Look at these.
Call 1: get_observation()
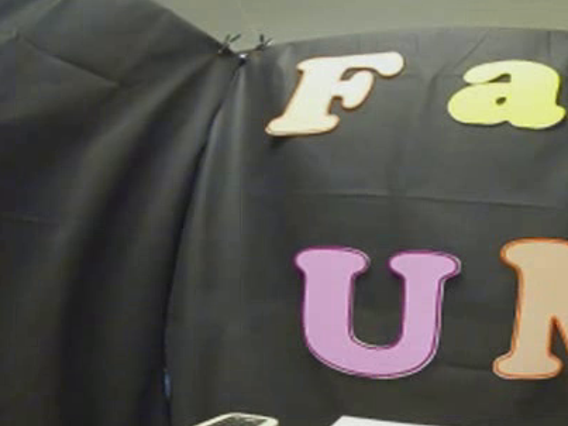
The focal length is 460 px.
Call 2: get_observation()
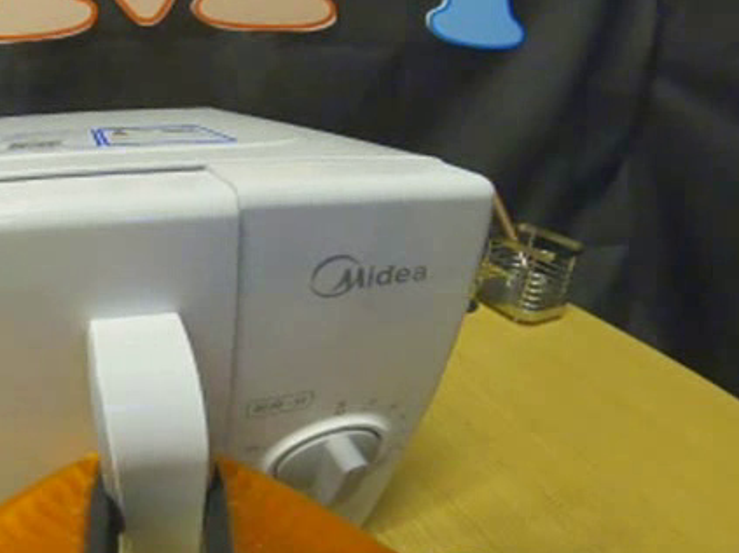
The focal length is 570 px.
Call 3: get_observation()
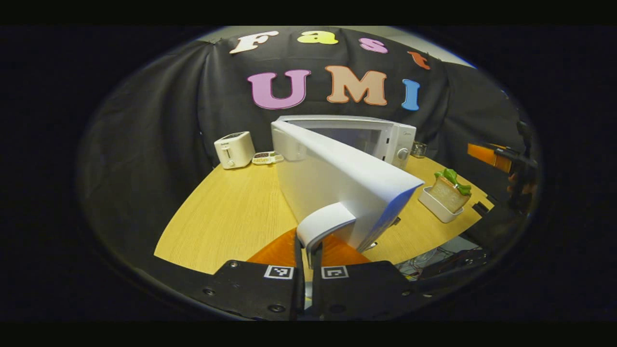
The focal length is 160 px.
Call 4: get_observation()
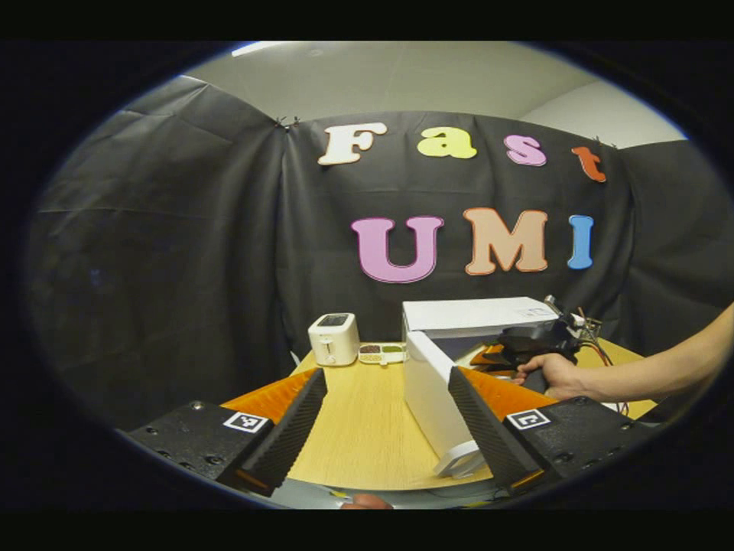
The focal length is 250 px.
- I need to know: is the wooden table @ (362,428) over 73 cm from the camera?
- no
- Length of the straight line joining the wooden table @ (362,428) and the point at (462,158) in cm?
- approx. 99.3 cm
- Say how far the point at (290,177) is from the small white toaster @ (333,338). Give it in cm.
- approx. 66.6 cm
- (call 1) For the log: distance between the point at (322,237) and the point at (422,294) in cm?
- approx. 18.9 cm
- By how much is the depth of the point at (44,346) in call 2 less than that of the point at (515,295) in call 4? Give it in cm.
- 67.7 cm
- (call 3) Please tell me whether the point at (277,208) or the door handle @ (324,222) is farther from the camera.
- the point at (277,208)
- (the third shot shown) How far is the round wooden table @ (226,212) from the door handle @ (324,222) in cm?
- approx. 32.4 cm
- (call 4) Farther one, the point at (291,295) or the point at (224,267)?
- the point at (291,295)
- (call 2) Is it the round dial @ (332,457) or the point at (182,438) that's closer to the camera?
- the point at (182,438)
